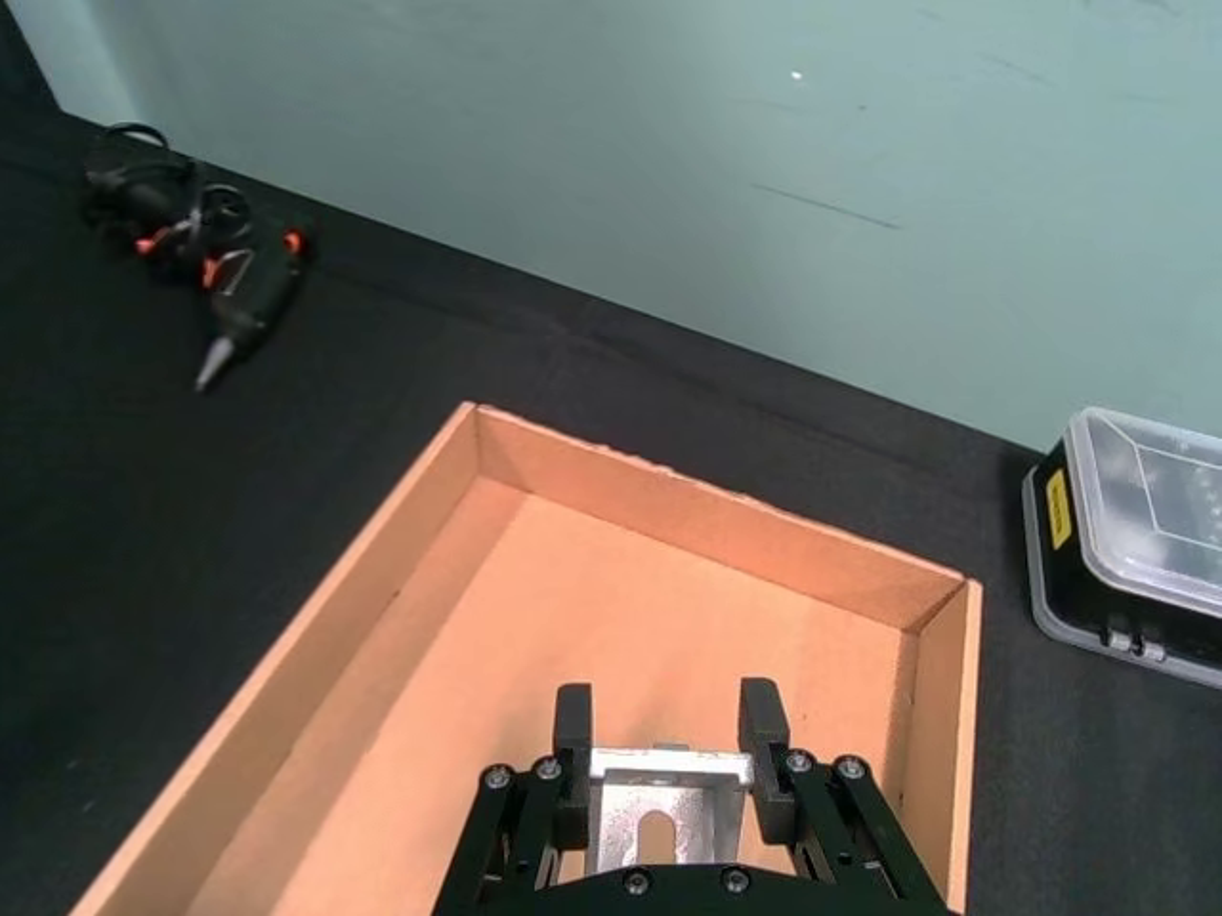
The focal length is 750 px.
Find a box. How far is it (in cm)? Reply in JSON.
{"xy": [1121, 504], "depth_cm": 28.0}
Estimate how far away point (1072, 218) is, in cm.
53.5
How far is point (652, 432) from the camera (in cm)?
35.0
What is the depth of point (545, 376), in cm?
36.5
